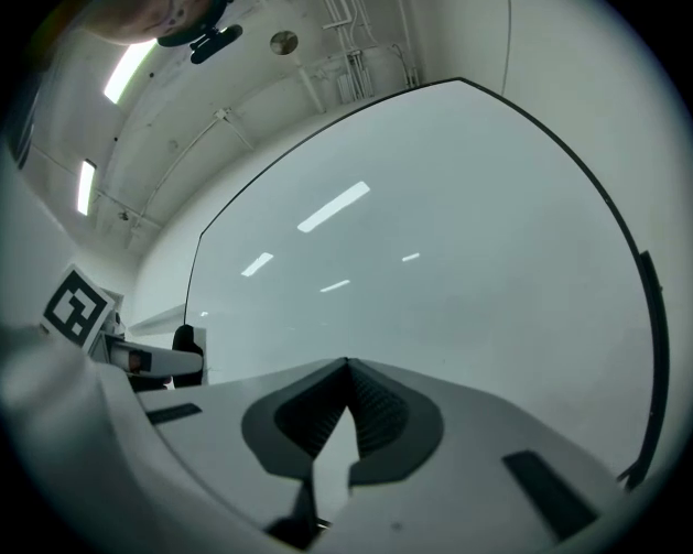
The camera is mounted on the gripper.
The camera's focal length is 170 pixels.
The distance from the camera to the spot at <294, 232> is 28.9 cm.
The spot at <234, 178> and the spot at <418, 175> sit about 170.9 cm from each other.
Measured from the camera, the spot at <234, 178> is 123.0 cm away.
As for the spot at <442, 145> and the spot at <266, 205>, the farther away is the spot at <266, 205>.
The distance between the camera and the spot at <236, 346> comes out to 28.6 cm.
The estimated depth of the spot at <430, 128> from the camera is 22.0 cm.
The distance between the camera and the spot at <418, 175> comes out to 20.6 cm.
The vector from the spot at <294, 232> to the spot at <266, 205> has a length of 17.9 cm.
